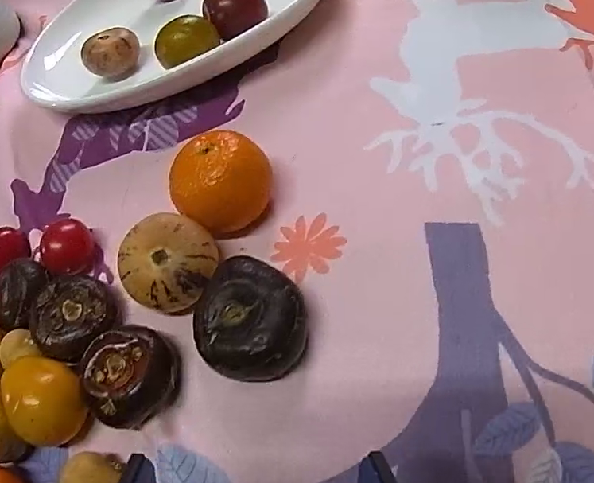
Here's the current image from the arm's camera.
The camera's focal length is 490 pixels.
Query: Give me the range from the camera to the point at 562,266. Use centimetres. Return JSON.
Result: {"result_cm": 17.6}
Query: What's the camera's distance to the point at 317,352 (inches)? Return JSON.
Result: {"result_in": 7.3}
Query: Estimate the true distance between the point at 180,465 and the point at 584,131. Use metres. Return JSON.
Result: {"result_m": 0.235}
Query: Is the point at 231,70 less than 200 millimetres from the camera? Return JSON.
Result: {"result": false}
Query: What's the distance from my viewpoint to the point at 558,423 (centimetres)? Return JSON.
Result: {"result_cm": 14.6}
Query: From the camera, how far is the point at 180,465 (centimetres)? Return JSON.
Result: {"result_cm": 17.1}
